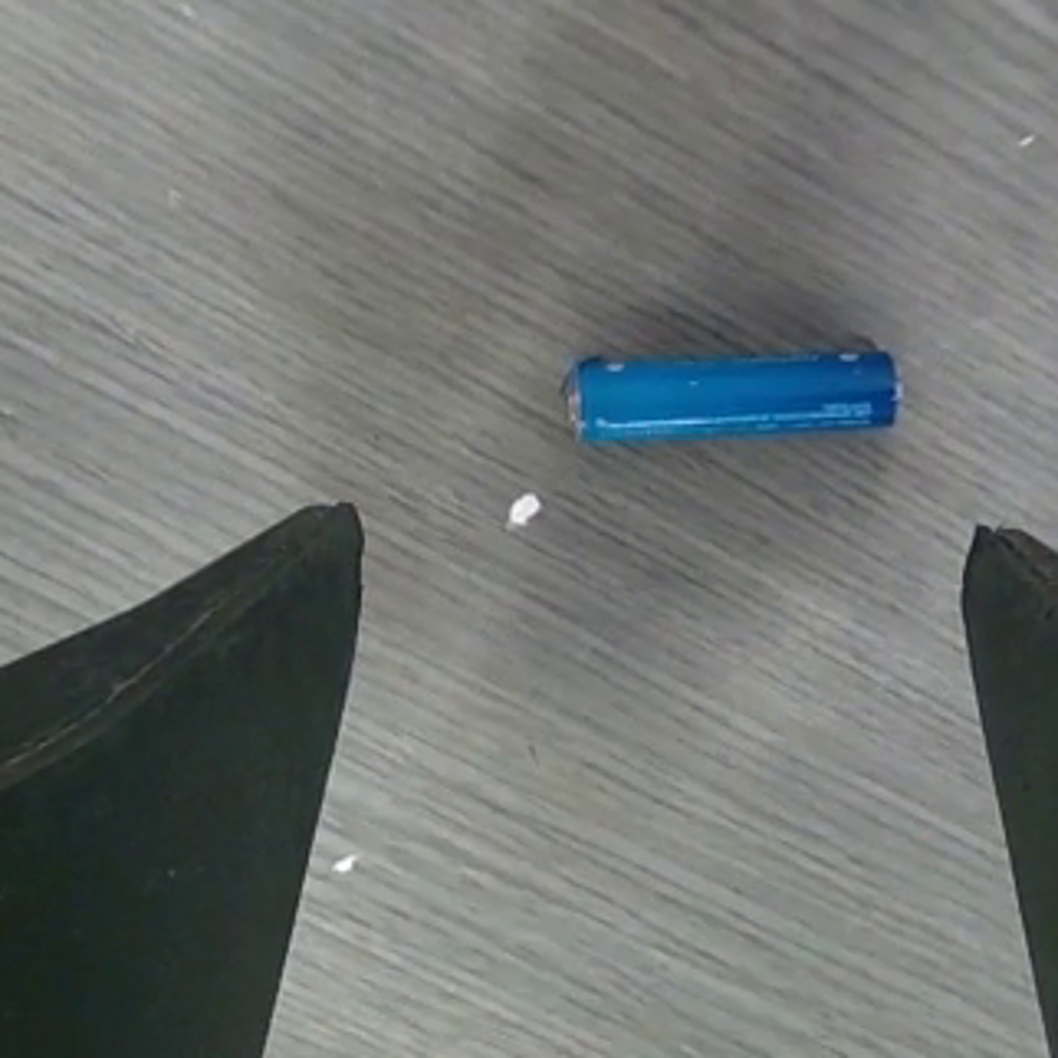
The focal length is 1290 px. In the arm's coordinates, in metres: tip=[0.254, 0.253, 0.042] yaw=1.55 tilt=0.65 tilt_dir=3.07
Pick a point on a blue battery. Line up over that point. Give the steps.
Blue battery: at (622, 402)
Going straight down, the gripper lands at: (653, 471)
Error right in the picture ≈ -0.004 m
Error up in the picture ≈ 0.012 m
Picture right, in the arm's axes = (cos(yaw), sin(yaw)) = (cos(1.55), sin(1.55)) = (0.021, 1.000)
Picture up, in the arm's axes = (-sin(yaw), cos(yaw)) = (-1.000, 0.021)
Move = error right * picture right + error up * picture up = -0.004 * (0.021, 1.000) + 0.012 * (-1.000, 0.021) = (-0.012, -0.004) m
Target = tip + move = (0.254, 0.253) + (-0.012, -0.004) = (0.242, 0.249) m
Length of the move = sqrt((-0.012)^2 + (-0.004)^2) = 0.013 m
Already lined up (within 0.02 m)? 0.013 < 0.02, so yes
